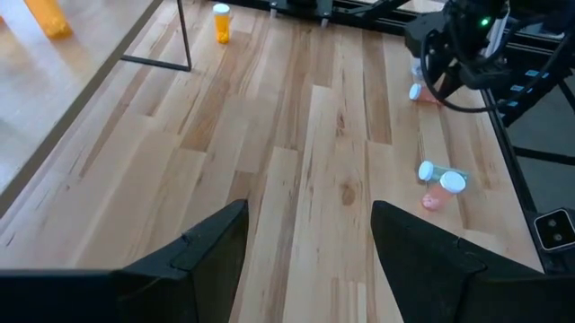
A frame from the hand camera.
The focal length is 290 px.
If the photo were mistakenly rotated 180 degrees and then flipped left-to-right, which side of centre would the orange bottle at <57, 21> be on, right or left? left
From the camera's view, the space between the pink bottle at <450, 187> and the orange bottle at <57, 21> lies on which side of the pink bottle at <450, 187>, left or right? left
